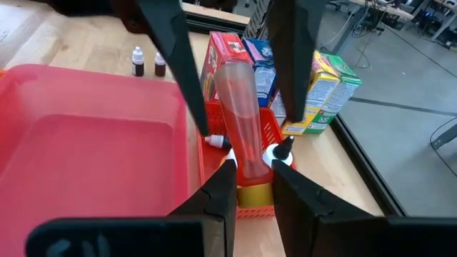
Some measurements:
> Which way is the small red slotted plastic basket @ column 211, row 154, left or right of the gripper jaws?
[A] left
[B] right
[A] left
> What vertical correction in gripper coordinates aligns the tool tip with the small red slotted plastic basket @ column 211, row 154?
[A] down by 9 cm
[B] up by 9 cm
[A] down by 9 cm
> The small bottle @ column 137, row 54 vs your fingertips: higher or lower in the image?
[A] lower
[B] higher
[B] higher
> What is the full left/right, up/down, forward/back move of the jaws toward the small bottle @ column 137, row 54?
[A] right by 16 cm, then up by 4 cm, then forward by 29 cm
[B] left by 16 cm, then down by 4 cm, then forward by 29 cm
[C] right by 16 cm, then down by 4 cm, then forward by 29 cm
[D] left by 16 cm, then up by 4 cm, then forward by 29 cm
[D] left by 16 cm, then up by 4 cm, then forward by 29 cm
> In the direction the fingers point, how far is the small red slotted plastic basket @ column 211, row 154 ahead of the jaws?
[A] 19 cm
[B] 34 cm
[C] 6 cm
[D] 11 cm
[A] 19 cm
